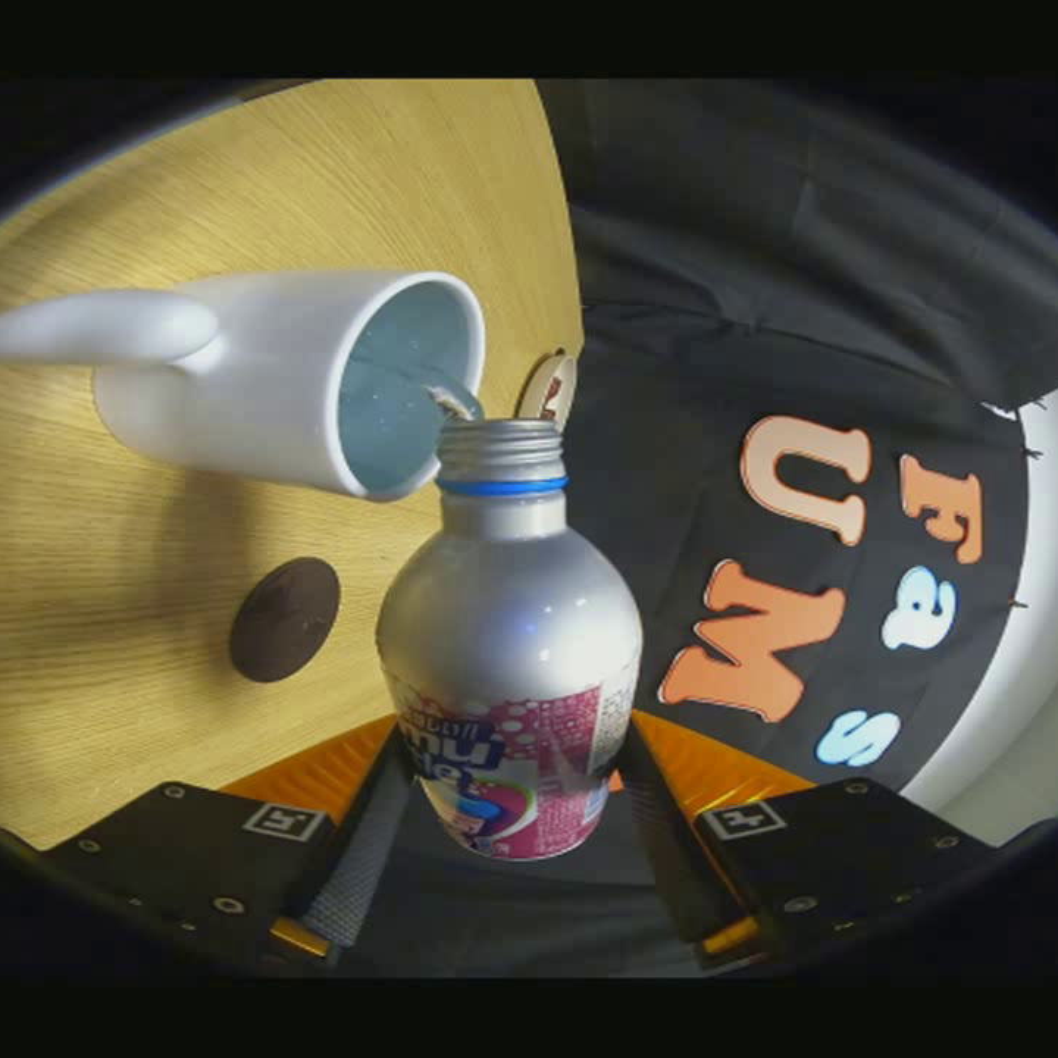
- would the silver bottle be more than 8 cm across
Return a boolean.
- false
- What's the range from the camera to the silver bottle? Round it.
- 10 cm
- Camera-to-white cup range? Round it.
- 9 cm
